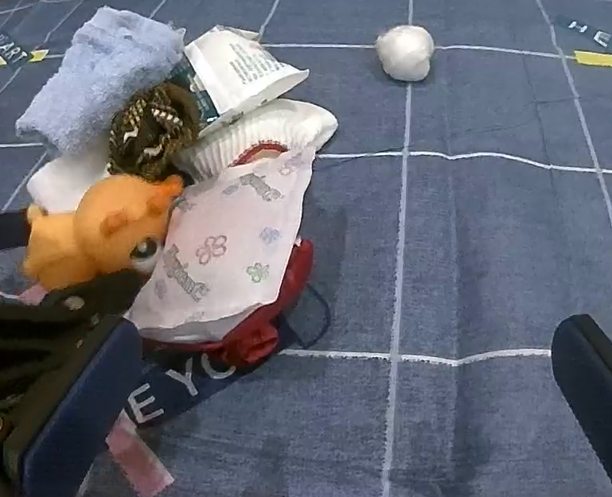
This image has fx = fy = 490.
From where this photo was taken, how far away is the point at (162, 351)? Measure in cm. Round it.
22 cm
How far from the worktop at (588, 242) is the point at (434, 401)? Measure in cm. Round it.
12 cm
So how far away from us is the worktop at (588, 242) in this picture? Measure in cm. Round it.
23 cm
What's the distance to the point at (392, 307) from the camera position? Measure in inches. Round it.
9 in
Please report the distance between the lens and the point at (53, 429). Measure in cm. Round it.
7 cm
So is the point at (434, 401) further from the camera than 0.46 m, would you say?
no
